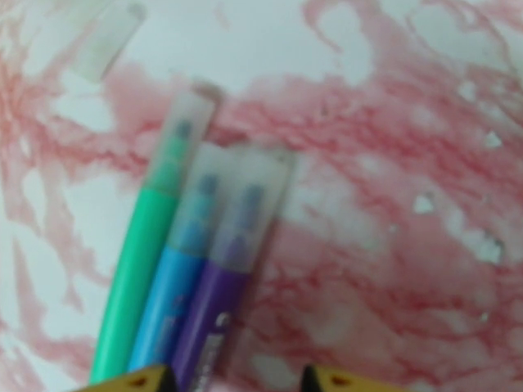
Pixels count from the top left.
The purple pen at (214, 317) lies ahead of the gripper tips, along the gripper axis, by 21 mm.
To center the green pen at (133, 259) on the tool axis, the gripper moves 39 mm left and 20 mm up.
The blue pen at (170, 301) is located 38 mm from the end effector's fingertips.
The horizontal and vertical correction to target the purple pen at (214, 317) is 11 mm left and 9 mm up.
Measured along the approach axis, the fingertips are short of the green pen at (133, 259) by 36 mm.
